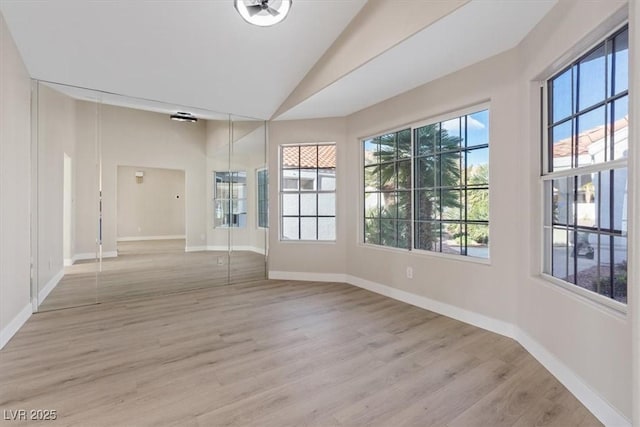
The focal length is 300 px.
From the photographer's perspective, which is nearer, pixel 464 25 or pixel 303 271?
pixel 464 25

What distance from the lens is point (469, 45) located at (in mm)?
2518

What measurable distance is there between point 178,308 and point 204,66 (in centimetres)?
281

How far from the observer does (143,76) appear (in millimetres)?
3510

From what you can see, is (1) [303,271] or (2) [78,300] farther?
(1) [303,271]

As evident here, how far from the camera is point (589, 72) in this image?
1962 mm

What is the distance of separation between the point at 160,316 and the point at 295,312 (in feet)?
4.75

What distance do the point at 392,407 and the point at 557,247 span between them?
1.72m

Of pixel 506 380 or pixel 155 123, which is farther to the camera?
pixel 155 123

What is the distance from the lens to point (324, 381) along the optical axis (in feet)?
6.56

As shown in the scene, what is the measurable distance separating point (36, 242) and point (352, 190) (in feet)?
12.5

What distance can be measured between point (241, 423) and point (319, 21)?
3.34 metres

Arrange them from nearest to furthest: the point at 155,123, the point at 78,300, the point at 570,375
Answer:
the point at 570,375
the point at 78,300
the point at 155,123

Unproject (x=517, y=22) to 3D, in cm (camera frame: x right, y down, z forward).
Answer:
(144, -140, 222)

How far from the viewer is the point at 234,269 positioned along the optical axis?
484cm

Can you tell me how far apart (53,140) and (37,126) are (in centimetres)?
33

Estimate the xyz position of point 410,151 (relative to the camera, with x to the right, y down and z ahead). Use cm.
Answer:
(110, -75, 369)

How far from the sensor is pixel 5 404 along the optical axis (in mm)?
1748

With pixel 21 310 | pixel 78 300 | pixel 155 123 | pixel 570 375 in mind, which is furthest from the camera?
pixel 155 123

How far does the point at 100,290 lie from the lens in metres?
3.88

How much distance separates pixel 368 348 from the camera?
2.47 metres

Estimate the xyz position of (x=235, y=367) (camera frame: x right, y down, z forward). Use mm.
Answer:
(-606, 1104, 2182)

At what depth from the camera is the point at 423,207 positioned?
355 centimetres
